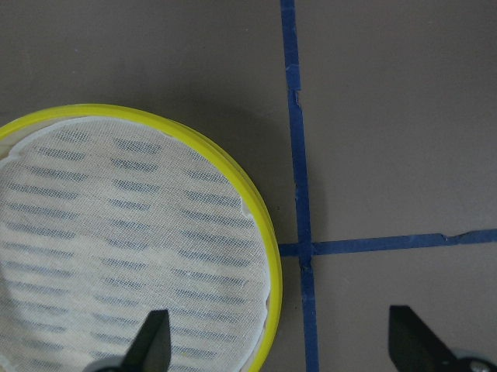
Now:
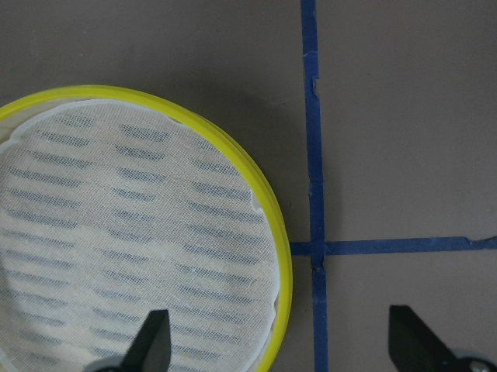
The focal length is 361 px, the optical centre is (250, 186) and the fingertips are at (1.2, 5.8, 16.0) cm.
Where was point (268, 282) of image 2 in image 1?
[259, 283]
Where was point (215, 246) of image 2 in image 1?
[208, 250]
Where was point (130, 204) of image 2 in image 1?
[126, 213]
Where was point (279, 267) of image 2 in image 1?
[270, 268]
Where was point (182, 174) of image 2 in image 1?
[175, 184]
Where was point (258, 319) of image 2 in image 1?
[251, 318]
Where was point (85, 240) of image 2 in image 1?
[84, 249]
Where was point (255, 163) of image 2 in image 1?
[244, 172]
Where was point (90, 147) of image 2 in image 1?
[86, 161]
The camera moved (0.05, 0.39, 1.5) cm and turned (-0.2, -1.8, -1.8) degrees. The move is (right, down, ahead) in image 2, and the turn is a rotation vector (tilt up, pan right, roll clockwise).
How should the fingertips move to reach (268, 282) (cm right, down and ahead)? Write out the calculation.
Same point in image 1: (259, 283)
Lens distortion: small
With the camera's turn undone = (259, 283) rotated by (0.2, 1.8, 1.8) degrees = (267, 282)
Parallax in x = 267 - 268 = -1 px, too small to triangulate
Estimated depth ≈ 23.0 cm
Right of the camera = (x - centre x) * depth / focal length = (268 - 250) * 23.0 / 361 = 1.1 cm
Down from the camera = (y - centre y) * depth / focal length = (282 - 186) * 23.0 / 361 = 6.1 cm
From the fingertips = (right, down, depth) - fingertips = (1.1, 6.1, 23.0) - (1.2, 5.8, 16.0) = (-0.1, 0.3, 7.0) cm
Would closing now pinch that exact spot? no
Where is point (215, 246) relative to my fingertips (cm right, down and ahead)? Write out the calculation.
Same point in image 1: (208, 250)
Lens distortion: small
With the camera's turn undone = (208, 250) rotated by (0.2, 1.8, 1.8) degrees = (218, 247)
Parallax in x = 218 - 215 = 3 px, too small to triangulate
Estimated depth ≈ 23.4 cm
Right of the camera = (x - centre x) * depth / focal length = (215 - 250) * 23.4 / 361 = -2.3 cm
Down from the camera = (y - centre y) * depth / focal length = (246 - 186) * 23.4 / 361 = 3.9 cm
From the fingertips = (right, down, depth) - fingertips = (-2.3, 3.9, 23.4) - (1.2, 5.8, 16.0) = (-3.5, -1.9, 7.4) cm
Would closing now pinch that exact spot? no
